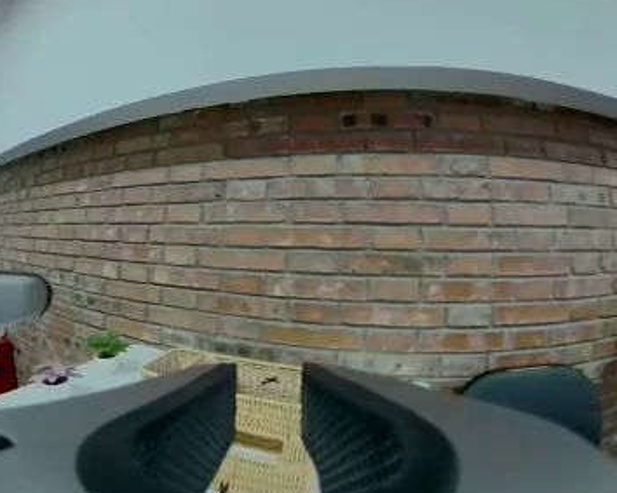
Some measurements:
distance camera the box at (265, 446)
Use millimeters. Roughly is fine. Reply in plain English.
Depth: 301 mm.
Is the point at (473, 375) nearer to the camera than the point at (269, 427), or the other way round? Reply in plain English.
the point at (269, 427)
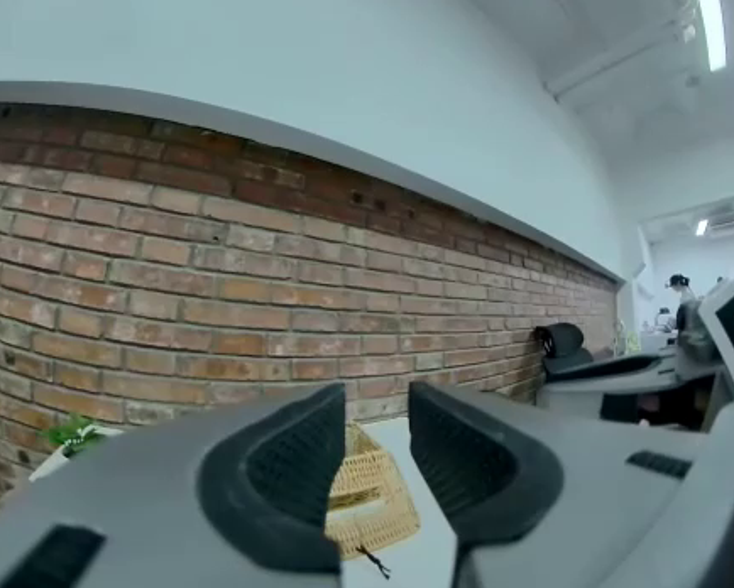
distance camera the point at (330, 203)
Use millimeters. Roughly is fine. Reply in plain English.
Depth: 640 mm.
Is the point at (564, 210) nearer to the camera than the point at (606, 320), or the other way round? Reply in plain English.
the point at (564, 210)
